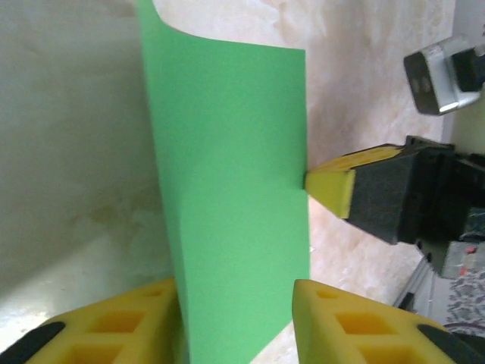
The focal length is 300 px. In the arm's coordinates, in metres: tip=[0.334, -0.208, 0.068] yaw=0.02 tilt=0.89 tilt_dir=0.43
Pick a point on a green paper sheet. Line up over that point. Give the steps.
Green paper sheet: at (228, 109)
Where the gripper would land: (147, 252)
Gap right in the image ~ 0.047 m
Gap up in the image ~ 0.063 m
Image right, in the arm's axes = (cos(yaw), sin(yaw)) = (cos(0.02), sin(0.02)) = (1.000, 0.020)
Image up, in the arm's axes = (-sin(yaw), cos(yaw)) = (-0.020, 1.000)
Move = gap right * image right + gap up * image up = 0.047 * (1.000, 0.020) + 0.063 * (-0.020, 1.000) = (0.046, 0.064) m
Goal = tip + move = (0.334, -0.208) + (0.046, 0.064) = (0.380, -0.144) m
Length of the move = sqrt(0.046**2 + 0.064**2) = 0.079 m
Lined up before the move (within 0.02 m)? 0.079 >= 0.02, so no
